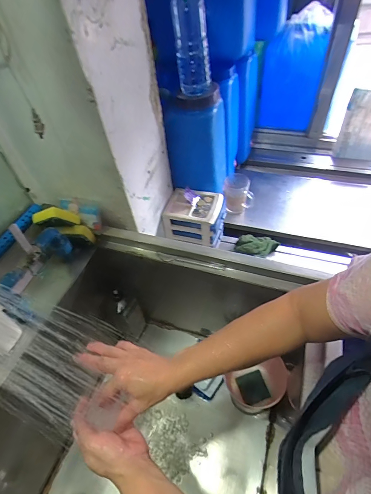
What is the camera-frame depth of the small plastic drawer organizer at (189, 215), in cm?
91.1
